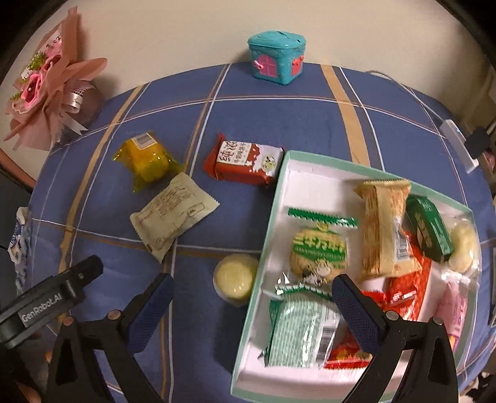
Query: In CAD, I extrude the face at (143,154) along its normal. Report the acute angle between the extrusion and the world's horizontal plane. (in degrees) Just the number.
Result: 78
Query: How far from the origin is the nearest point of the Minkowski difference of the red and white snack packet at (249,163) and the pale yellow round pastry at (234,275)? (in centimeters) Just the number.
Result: 7
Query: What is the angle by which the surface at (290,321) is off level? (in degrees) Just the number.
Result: 3
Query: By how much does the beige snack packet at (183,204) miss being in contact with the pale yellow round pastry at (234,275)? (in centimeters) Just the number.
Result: 5
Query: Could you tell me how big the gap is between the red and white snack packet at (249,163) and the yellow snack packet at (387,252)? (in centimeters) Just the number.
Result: 8
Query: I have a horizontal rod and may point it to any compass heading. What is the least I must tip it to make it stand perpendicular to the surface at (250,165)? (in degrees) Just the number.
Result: 88
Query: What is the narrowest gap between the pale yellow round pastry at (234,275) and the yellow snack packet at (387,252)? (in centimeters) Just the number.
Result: 9
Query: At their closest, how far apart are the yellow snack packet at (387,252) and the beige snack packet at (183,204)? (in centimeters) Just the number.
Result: 14
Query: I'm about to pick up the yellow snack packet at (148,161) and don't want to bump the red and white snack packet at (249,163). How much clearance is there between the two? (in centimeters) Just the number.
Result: 4
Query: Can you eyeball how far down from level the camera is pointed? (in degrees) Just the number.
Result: 65
